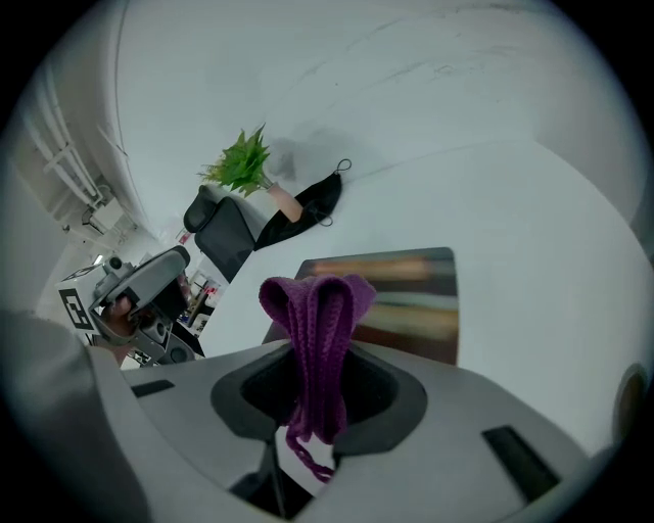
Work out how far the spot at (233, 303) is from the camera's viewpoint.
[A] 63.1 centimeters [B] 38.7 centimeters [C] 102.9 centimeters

B

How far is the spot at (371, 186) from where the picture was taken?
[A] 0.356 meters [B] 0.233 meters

A

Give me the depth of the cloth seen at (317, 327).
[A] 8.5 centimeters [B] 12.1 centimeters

A

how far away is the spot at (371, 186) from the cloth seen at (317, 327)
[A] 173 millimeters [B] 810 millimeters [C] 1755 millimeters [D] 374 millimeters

D

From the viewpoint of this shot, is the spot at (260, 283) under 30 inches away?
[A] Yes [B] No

A

